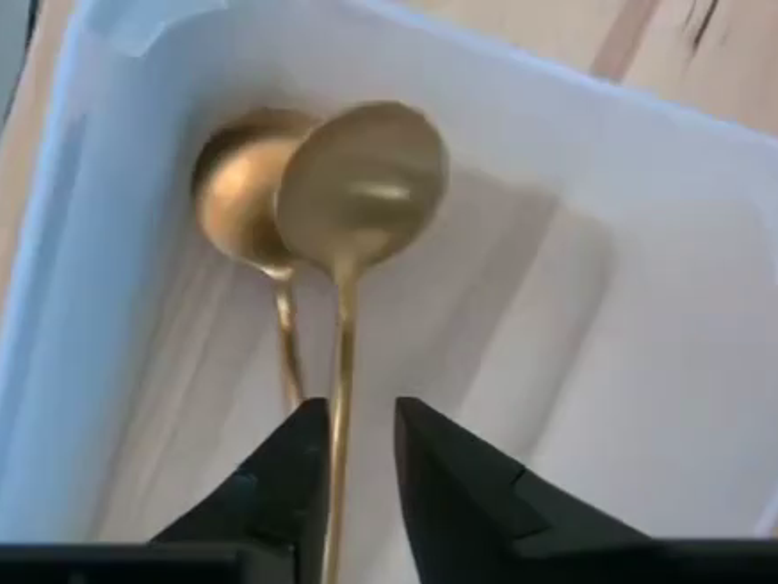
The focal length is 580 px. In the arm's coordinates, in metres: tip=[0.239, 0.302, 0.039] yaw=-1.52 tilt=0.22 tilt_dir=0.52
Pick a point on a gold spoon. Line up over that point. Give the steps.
Gold spoon: pixel (358, 178)
Spot straight below the gripper: (369, 370)
Error right in the image ≈ -0.003 m
Error up in the image ≈ 0.048 m
Image right, in the arm's axes = (cos(yaw), sin(yaw)) = (cos(-1.52), sin(-1.52)) = (0.051, -0.999)
Image up, in the arm's axes = (-sin(yaw), cos(yaw)) = (0.999, 0.051)
Move = error right × image right + error up × image up = -0.003 × (0.051, -0.999) + 0.048 × (0.999, 0.051) = (0.048, 0.005) m
New position = tip + move = (0.239, 0.302) + (0.048, 0.005) = (0.287, 0.307) m
Length of the move = √(0.048² + 0.005²) = 0.048 m
Lined up before the move (within 0.02 m)? 0.048 ≥ 0.02, so no
